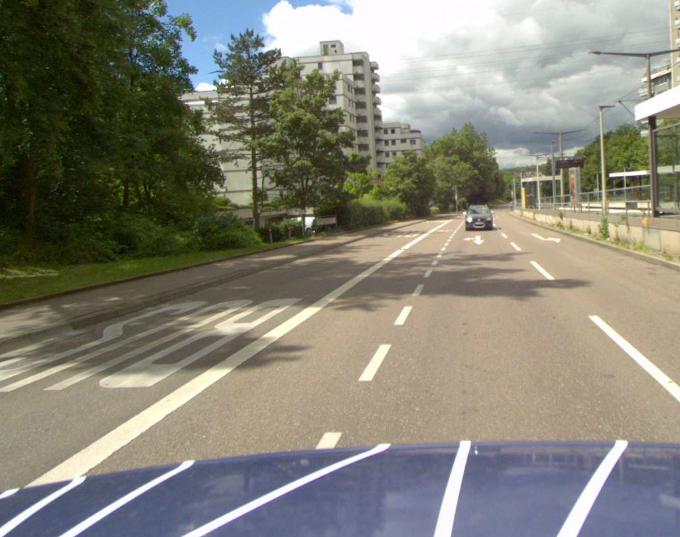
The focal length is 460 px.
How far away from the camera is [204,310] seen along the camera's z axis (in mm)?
9141

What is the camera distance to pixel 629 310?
6.09m

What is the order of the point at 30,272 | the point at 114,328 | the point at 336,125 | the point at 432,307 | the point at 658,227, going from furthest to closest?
the point at 336,125 → the point at 30,272 → the point at 658,227 → the point at 114,328 → the point at 432,307

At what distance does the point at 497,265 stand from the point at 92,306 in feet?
27.7

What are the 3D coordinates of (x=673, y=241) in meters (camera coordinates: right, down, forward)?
(7.90, -0.53, 9.43)

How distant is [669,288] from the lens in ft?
23.8

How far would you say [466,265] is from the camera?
12.1 metres

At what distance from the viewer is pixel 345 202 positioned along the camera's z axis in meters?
29.3

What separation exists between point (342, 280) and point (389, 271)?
60.8 inches

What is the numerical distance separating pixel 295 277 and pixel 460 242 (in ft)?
31.6

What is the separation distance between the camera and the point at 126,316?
8.73 metres

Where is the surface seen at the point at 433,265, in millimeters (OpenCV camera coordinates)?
(2597, -46, 12509)

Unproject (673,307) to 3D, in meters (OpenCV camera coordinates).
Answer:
(4.87, 0.65, 5.91)

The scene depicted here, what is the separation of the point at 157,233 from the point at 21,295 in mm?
10854

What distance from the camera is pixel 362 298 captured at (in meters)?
8.94

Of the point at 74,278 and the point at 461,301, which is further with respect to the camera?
the point at 74,278

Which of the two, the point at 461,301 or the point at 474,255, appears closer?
the point at 461,301

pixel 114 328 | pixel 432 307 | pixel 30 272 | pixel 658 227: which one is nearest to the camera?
pixel 432 307

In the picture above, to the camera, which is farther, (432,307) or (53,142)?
(53,142)

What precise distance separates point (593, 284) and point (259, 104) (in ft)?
89.9

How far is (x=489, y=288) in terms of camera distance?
8.82m

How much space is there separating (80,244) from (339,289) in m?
11.3

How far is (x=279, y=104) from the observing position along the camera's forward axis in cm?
2448
